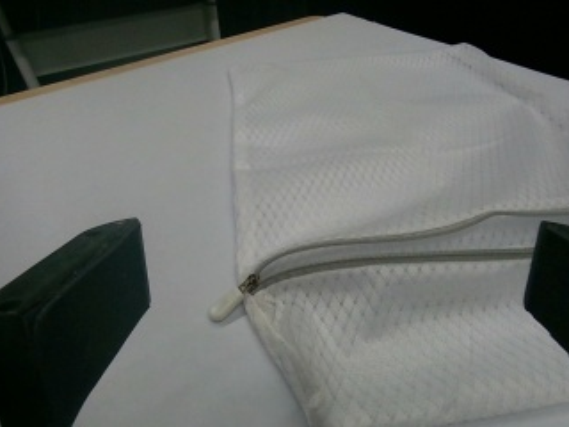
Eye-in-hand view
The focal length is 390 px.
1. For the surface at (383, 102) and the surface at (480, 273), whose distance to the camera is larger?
surface at (383, 102)
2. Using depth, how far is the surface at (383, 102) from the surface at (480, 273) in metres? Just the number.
0.21
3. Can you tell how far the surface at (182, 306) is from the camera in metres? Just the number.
0.20
